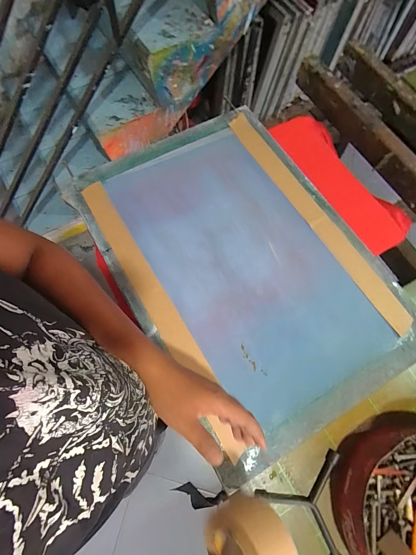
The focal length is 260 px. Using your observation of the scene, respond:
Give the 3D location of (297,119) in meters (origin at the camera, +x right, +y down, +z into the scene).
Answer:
(0.220, -0.388, 0.722)

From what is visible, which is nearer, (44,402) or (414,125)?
(44,402)

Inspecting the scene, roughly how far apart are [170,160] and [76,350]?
48.2cm

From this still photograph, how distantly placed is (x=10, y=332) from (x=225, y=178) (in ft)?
1.70

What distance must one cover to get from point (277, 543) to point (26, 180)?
183.4 centimetres

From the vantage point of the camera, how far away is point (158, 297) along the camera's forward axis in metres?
0.49

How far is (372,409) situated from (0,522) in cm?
54.6

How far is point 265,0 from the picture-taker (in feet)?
3.66

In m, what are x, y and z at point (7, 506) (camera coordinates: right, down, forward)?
(-0.142, 0.162, 0.163)

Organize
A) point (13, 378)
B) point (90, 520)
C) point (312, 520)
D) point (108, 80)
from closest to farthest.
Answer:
1. point (13, 378)
2. point (90, 520)
3. point (312, 520)
4. point (108, 80)

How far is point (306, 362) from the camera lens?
467mm

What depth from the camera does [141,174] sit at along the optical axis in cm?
60.6

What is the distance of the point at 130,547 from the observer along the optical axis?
102.0 centimetres

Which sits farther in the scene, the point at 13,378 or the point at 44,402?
the point at 44,402

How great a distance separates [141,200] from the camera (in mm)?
579

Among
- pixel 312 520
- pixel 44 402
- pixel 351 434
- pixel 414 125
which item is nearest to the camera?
pixel 44 402

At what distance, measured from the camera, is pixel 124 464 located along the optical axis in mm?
295

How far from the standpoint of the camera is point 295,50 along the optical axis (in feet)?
4.97

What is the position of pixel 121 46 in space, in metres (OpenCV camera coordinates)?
(-0.324, -0.832, 1.036)

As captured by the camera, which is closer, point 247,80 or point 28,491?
point 28,491

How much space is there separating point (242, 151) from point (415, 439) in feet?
2.14

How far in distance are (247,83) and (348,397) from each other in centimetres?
148.4

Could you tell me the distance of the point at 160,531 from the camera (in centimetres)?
105.7
